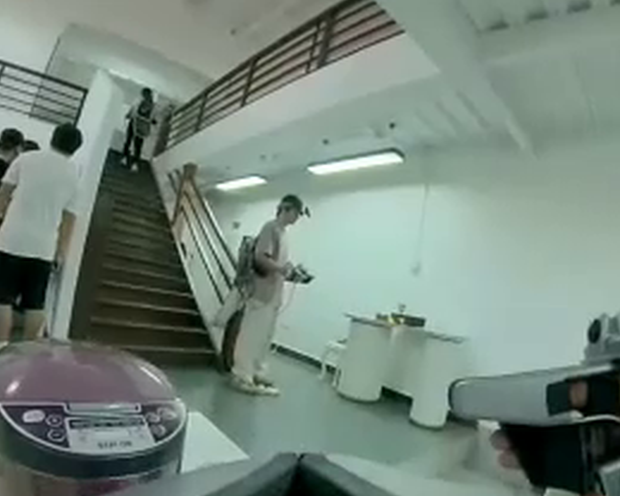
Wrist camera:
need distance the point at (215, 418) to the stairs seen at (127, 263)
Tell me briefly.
Somewhere around 2.29 m.
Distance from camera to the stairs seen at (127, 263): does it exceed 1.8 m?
Yes
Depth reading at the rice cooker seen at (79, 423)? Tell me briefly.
Roughly 0.29 m from the viewpoint.
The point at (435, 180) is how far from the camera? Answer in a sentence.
That's 3.49 m.
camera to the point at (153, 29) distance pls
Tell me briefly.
Approximately 6.29 m.
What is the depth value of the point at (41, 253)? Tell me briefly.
Depth: 1.93 m.
